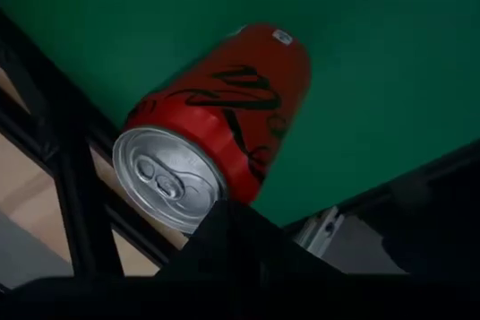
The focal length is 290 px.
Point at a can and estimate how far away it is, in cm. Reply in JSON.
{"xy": [196, 144], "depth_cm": 10.1}
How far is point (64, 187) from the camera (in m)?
0.18
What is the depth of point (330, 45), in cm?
19.0
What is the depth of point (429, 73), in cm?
19.2
